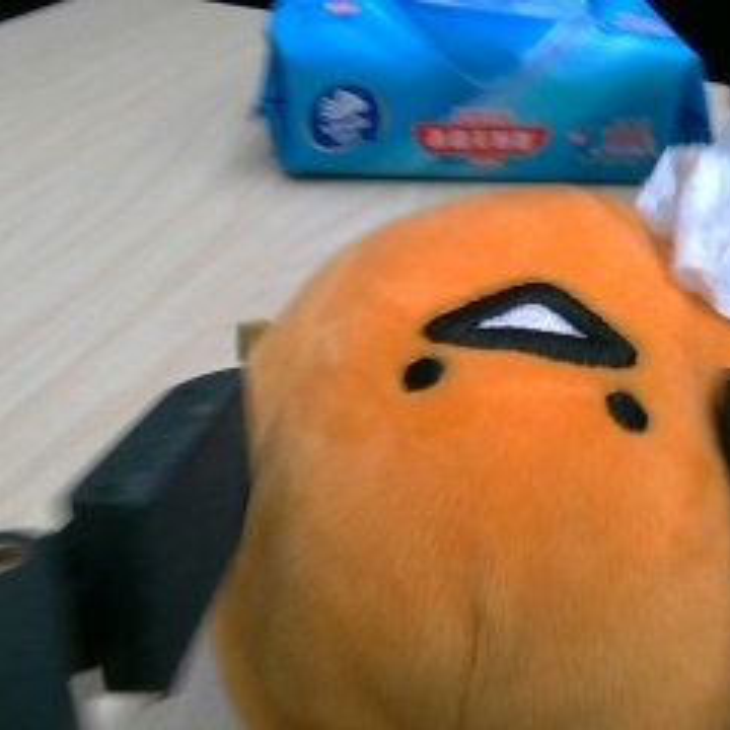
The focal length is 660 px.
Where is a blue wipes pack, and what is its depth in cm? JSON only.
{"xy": [488, 89], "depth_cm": 28.8}
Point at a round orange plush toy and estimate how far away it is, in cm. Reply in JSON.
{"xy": [497, 576], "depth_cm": 7.7}
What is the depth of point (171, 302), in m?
0.25
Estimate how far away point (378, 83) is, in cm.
28.6
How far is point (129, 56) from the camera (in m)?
0.43
